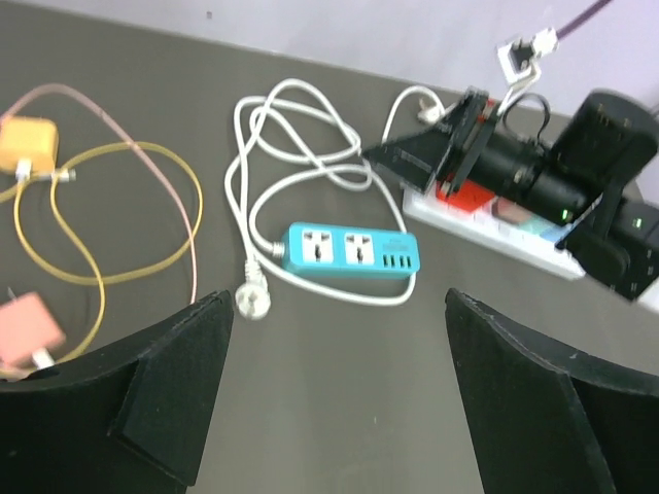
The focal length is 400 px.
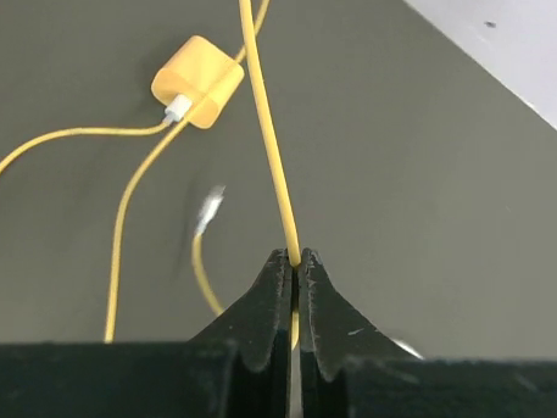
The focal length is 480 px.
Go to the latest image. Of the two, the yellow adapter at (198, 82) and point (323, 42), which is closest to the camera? The yellow adapter at (198, 82) is closest.
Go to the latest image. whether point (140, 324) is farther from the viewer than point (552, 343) No.
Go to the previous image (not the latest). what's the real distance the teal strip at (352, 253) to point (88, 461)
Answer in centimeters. 38.2 centimeters or so.
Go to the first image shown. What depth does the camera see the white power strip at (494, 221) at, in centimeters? 54.9 centimeters or so.
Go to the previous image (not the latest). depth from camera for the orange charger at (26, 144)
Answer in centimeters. About 35.6 centimeters from the camera.
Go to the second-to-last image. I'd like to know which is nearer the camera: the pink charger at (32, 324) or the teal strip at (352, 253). It looks like the pink charger is nearer.
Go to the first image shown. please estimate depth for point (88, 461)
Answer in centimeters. Looks like 6.8 centimeters.
